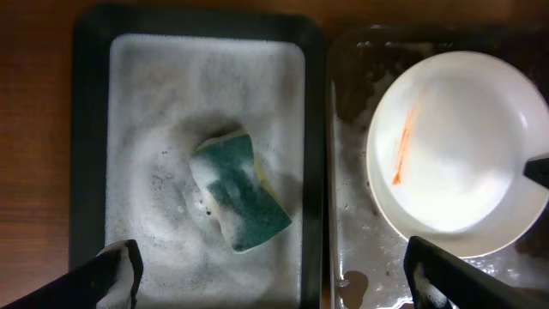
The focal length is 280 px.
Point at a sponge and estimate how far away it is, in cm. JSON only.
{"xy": [252, 217], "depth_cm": 22.1}
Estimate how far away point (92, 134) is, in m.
0.223
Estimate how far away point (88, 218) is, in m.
0.220
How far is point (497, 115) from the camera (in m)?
0.275
